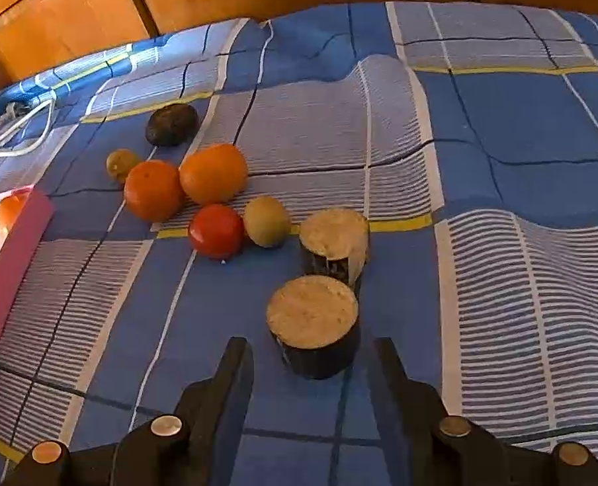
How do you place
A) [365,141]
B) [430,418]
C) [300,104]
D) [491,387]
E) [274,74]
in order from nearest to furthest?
[430,418]
[491,387]
[365,141]
[300,104]
[274,74]

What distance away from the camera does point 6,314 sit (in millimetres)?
226

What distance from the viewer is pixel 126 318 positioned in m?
0.206

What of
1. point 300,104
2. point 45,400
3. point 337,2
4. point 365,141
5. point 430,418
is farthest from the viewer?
point 337,2

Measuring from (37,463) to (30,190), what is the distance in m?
0.275

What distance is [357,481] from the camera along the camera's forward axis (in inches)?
5.08

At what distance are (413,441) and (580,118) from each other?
259 millimetres

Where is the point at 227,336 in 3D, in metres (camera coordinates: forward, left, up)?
(0.186, 0.034, -0.044)

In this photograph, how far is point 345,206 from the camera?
221mm

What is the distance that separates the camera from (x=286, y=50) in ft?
1.130

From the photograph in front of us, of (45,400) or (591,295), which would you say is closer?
(591,295)

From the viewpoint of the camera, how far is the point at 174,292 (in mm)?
211

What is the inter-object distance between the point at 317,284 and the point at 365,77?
18.7cm

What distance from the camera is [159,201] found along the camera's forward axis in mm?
236

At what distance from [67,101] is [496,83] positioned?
0.484 m

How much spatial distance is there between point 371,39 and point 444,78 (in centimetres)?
8.0

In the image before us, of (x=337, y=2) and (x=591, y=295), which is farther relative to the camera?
(x=337, y=2)

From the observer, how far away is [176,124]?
0.297 meters

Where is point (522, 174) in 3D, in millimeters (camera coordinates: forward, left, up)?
(206, -127, 39)

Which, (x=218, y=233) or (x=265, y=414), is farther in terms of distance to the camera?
(x=218, y=233)

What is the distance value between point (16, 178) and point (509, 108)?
45.8cm

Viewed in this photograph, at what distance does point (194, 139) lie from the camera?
0.307 metres

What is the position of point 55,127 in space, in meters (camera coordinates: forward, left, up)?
(0.398, 0.284, 0.133)
